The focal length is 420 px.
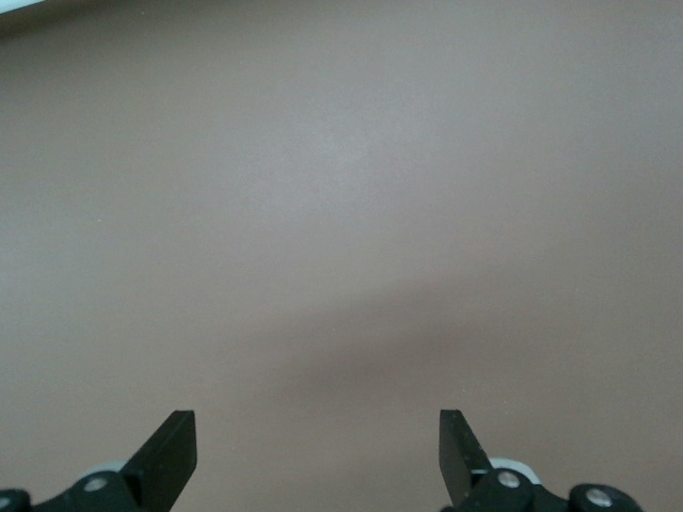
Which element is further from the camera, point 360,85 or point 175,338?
point 175,338

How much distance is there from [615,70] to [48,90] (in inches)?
29.24

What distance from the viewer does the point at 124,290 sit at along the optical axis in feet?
1.877

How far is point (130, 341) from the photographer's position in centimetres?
57.9

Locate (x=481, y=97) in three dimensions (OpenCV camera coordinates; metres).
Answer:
(0.178, -0.212, 0.535)

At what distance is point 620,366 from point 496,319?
18.6 cm

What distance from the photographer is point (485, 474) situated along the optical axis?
11.1 centimetres

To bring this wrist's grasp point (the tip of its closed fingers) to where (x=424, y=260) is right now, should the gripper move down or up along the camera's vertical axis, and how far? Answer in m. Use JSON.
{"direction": "up", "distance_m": 0.062}

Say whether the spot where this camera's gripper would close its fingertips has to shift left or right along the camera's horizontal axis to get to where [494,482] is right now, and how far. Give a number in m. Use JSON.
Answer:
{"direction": "right", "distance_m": 0.048}

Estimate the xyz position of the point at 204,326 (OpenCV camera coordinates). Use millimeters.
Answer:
(-196, 92, 575)

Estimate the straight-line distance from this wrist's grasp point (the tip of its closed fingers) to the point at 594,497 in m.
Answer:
0.098

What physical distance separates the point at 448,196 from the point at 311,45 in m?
0.266

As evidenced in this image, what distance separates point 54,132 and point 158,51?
0.585ft

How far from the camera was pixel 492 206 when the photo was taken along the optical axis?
0.549 metres

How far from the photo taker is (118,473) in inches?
4.31

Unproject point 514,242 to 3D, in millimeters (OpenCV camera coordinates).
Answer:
(228, -24, 554)

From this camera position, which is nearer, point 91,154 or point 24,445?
point 91,154

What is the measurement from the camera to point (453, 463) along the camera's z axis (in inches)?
5.16

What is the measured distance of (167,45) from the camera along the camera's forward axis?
0.536 m

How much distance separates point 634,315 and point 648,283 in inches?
1.85

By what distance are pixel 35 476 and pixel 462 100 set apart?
2.643 ft

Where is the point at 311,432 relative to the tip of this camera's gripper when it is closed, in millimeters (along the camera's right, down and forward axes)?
(-38, 183, 423)

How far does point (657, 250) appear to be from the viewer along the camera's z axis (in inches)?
21.66

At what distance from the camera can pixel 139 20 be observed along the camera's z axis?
1.752 feet
